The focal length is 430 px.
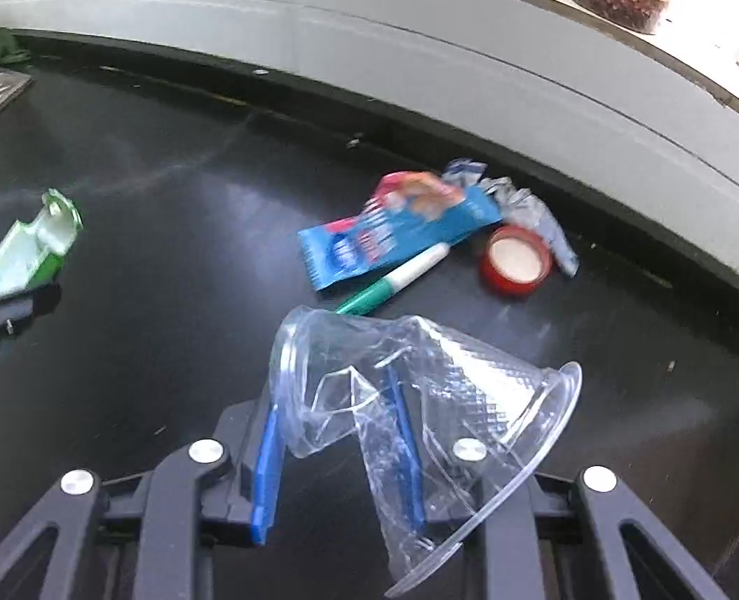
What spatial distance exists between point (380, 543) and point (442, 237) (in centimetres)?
20.6

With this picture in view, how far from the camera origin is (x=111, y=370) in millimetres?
253

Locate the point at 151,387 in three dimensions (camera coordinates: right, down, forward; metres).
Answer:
(-0.141, 0.060, 0.251)

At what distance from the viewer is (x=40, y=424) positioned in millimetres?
226

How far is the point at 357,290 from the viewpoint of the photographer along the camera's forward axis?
0.968ft

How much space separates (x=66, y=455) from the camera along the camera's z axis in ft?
0.721

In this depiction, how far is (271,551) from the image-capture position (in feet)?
0.700

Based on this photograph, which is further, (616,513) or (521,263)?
(521,263)

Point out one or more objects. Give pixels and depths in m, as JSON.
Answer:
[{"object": "green marker", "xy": [392, 287], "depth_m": 0.286}, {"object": "blue snack wrapper", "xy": [392, 234], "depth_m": 0.293}, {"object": "red tape roll", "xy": [515, 262], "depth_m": 0.303}]

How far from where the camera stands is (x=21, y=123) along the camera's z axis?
0.369 meters

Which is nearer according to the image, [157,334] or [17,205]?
[157,334]

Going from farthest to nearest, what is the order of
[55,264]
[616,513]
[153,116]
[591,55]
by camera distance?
[153,116] → [591,55] → [55,264] → [616,513]

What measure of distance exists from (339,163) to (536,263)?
0.181 metres

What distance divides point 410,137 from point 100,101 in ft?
1.190

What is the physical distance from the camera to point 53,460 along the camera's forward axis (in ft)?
0.709

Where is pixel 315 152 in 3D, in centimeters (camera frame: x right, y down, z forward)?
(-4.7, -12.8, 35.6)

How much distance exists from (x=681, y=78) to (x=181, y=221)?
1.256ft

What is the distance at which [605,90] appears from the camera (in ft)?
0.768
